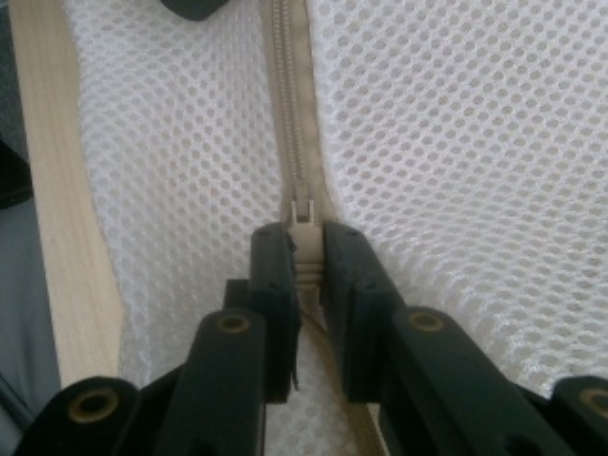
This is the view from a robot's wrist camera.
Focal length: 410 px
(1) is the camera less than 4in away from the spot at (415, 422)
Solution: Yes
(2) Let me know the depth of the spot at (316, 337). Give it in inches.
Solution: The spot at (316, 337) sits about 3.8in away.
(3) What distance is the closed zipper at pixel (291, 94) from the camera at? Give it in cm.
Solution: It's about 10.8cm away.
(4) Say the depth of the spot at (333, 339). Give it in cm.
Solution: Close to 8.3cm.
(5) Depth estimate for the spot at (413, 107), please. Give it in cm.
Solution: It's about 13.4cm away.
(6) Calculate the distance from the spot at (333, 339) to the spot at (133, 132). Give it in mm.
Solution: approx 94mm
